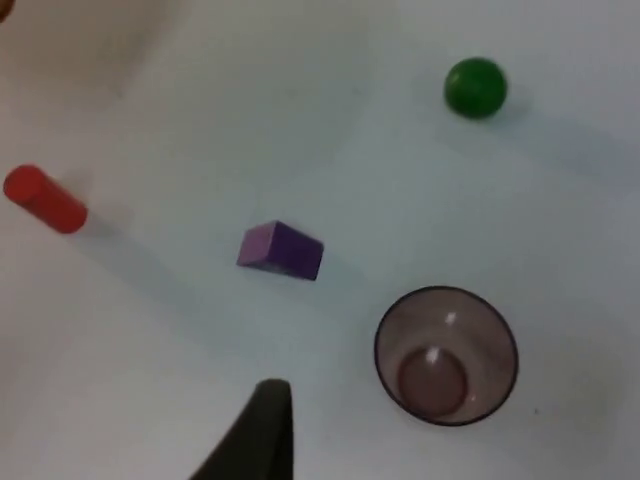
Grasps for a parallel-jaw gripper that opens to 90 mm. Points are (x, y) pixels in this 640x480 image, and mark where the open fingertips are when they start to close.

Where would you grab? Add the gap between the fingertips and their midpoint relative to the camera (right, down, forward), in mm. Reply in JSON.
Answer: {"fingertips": [[267, 288], [287, 219]], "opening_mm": 53, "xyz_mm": [-29, -3, 425]}

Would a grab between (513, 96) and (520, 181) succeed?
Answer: No

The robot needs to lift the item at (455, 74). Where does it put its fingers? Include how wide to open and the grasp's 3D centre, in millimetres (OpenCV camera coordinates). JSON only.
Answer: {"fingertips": [[440, 77], [507, 119]], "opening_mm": 60, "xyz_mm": [114, -119, 456]}

